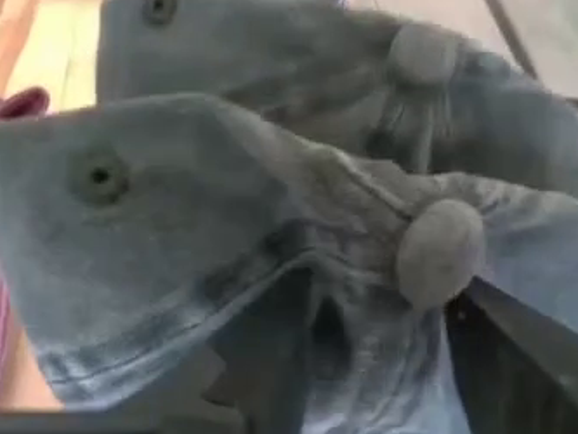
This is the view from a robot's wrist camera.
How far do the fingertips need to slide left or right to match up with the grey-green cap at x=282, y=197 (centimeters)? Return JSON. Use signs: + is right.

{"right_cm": -1.6}

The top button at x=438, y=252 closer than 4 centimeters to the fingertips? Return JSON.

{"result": true}

